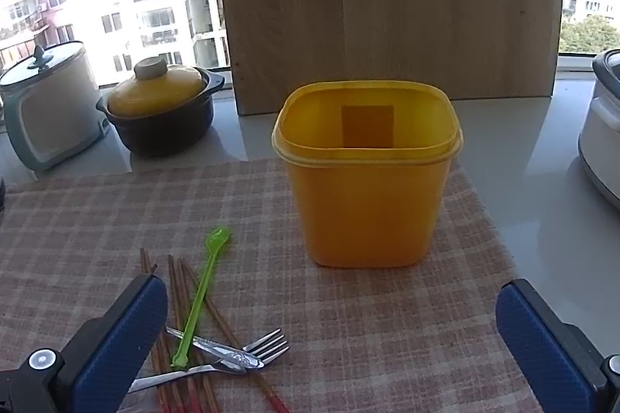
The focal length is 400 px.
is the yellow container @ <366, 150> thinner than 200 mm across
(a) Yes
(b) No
a
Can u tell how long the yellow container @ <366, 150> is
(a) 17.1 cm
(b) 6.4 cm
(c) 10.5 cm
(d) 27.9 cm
a
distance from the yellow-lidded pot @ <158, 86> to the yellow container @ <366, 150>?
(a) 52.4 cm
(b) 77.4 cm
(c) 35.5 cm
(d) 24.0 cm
c
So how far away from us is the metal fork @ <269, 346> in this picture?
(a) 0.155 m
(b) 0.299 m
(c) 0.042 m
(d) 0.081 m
b
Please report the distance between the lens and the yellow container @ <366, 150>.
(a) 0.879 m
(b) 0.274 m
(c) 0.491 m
b
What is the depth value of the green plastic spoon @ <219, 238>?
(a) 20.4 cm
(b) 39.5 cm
b
